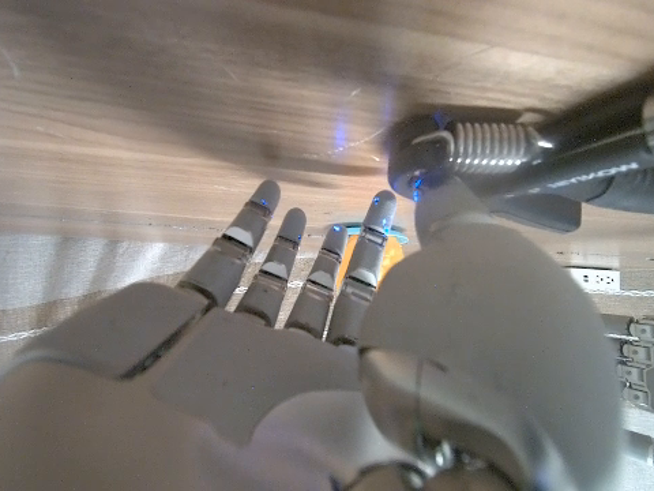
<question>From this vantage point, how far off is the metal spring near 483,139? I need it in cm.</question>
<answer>10.2 cm</answer>
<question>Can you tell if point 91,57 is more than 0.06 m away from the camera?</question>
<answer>Yes</answer>
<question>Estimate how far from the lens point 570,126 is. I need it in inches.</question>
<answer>4.3 in</answer>
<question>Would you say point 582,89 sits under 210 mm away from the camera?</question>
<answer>Yes</answer>
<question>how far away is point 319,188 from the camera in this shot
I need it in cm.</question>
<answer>20.8 cm</answer>
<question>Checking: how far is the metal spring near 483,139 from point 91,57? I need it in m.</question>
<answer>0.124 m</answer>
